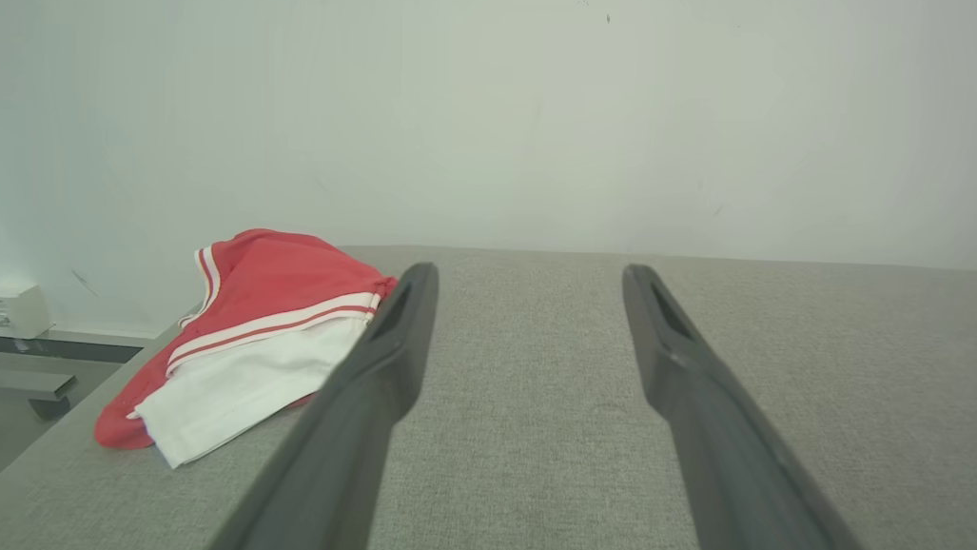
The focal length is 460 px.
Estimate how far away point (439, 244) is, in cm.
69.8
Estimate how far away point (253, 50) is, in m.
0.608
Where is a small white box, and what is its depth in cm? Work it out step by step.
Location: (13, 306)
Edges: (3, 279), (30, 339)
Span in pixels = sqrt((30 - 3)^2 + (339 - 279)^2) = 66 px
Physical span ≈ 11.7 cm
Depth = focal length * physical span / span in pixels = 460 * 11.7 / 66 = 81.5 cm
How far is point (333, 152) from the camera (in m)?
0.656
